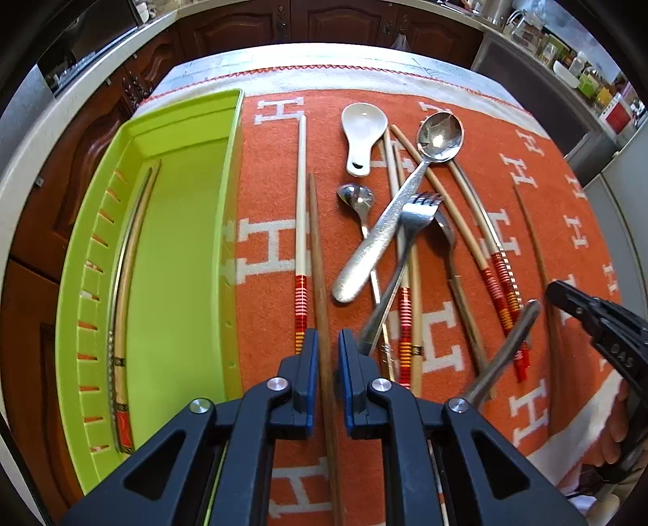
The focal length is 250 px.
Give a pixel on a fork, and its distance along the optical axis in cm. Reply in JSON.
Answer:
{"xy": [419, 210], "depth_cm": 14.6}

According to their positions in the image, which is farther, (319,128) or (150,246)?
(319,128)

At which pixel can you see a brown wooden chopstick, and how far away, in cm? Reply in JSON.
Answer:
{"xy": [317, 251], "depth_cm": 14.8}

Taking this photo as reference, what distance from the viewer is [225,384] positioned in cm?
8.5

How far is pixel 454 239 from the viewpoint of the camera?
15.0 cm

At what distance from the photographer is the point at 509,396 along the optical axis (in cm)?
12.2

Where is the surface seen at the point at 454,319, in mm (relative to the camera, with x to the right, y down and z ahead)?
(83, 28, 140)

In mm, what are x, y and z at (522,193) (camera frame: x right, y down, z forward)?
(206, -85, 185)

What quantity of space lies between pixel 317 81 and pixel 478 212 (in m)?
0.220

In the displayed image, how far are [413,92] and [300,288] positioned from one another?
27.0 cm

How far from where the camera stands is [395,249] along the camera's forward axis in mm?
152

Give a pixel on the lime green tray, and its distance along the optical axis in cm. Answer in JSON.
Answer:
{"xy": [190, 226], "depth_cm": 15.0}

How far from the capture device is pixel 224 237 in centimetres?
11.0

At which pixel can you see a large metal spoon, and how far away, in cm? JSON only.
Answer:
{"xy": [440, 135], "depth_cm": 17.6}

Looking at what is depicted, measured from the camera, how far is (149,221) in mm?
150

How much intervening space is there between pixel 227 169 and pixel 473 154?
224mm

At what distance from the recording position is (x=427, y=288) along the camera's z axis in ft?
0.479

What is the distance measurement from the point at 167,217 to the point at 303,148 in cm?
11.5

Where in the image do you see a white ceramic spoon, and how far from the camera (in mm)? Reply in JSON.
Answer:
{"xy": [362, 134], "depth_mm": 177}

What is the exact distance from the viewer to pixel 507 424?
115 mm

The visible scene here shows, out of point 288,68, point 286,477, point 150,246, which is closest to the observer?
point 286,477

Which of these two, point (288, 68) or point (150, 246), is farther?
point (288, 68)
